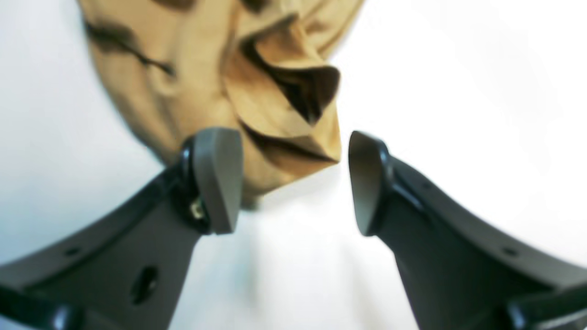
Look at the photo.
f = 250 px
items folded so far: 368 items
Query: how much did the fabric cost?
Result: i can't tell the price of the fabric from a photo.
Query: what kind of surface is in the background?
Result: a plain white surface
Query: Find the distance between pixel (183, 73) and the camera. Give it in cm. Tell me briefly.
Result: Depth: 15.6 cm.
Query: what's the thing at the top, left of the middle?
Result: a crumpled brown cloth
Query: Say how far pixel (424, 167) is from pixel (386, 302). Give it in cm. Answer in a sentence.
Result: They're about 9.4 cm apart.
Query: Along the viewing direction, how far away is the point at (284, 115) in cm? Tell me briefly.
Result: Around 16.9 cm.
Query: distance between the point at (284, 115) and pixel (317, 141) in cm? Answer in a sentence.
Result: It comes to 3.3 cm.
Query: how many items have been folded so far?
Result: 368 items have been folded so far.
